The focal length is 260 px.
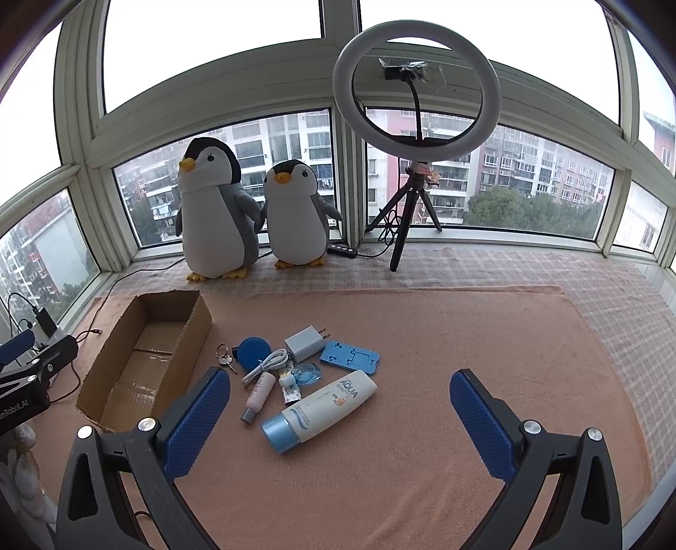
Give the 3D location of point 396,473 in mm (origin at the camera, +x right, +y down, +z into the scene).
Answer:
(62, 193, 228)

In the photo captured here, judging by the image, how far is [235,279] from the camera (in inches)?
20.53

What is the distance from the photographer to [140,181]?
516 millimetres

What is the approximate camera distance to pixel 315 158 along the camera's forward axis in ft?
1.682

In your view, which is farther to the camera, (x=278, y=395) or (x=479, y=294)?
(x=479, y=294)

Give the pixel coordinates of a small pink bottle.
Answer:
[257, 393]

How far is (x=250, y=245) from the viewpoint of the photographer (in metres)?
0.517

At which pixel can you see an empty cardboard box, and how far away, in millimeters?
(143, 360), 348 millimeters

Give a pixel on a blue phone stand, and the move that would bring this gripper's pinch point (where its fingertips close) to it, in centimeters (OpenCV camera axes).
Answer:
(348, 358), offset (1.1, 5.1, 22.1)

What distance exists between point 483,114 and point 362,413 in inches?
17.91

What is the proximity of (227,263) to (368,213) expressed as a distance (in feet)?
1.118

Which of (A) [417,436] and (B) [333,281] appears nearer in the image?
(A) [417,436]

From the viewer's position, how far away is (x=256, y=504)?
20.1 centimetres

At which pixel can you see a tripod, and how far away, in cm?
(416,97), 31.7 cm

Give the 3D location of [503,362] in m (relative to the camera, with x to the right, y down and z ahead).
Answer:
(0.244, 0.101, 0.323)

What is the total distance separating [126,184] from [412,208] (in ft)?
2.524

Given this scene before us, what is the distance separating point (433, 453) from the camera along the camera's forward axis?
9.50 inches

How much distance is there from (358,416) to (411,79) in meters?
0.512

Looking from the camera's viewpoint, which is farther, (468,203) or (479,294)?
(468,203)

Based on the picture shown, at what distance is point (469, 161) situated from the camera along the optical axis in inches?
19.86

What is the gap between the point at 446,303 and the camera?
0.428 meters

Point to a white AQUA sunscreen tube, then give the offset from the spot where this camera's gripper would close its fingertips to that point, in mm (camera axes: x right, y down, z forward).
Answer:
(319,410), offset (-23, 93, 140)

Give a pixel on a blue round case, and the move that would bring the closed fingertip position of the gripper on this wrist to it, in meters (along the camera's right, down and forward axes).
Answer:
(253, 351), offset (-0.121, 0.043, 0.215)
